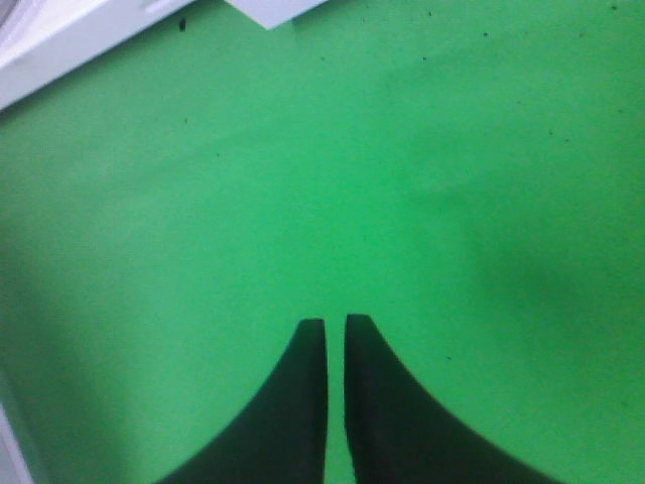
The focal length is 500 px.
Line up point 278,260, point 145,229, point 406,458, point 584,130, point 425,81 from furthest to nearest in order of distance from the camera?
point 145,229 → point 278,260 → point 425,81 → point 584,130 → point 406,458

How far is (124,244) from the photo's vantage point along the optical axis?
29.2 cm

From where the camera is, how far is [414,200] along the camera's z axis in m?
0.21

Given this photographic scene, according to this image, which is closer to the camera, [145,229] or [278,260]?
[278,260]

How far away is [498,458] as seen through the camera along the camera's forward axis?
0.07 meters

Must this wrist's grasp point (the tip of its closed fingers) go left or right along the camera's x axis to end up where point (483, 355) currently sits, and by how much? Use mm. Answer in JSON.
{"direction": "right", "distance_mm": 62}

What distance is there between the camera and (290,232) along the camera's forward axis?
24.0 cm

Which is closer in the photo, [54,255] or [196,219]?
[196,219]

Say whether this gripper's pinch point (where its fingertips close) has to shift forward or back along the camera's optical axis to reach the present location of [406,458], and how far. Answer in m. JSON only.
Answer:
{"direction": "back", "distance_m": 0.055}

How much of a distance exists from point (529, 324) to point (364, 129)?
10.4cm

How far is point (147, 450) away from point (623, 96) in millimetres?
275

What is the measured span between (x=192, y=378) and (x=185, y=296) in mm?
42

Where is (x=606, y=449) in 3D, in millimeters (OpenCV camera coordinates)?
(99, 78, 176)

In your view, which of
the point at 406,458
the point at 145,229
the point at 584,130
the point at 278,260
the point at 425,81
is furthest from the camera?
the point at 145,229

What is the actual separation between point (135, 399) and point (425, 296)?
175mm

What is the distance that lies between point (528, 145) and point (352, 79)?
0.08m

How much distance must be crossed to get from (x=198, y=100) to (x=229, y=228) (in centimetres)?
7.2

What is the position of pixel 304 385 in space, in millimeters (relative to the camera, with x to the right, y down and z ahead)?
(-3, 28, 87)

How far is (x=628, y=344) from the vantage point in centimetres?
17.5

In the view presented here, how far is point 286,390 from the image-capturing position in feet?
0.28

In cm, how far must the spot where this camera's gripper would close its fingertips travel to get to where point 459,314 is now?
9.7

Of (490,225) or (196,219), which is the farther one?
(196,219)

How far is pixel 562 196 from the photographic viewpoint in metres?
0.18

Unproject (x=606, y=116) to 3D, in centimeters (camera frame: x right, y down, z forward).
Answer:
(10.0, -3.8, 17.9)

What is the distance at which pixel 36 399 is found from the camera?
0.32 metres

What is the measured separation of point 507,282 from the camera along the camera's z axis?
19.3cm

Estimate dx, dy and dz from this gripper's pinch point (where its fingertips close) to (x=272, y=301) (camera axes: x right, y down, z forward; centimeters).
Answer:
(-2.4, 0.6, 12.1)
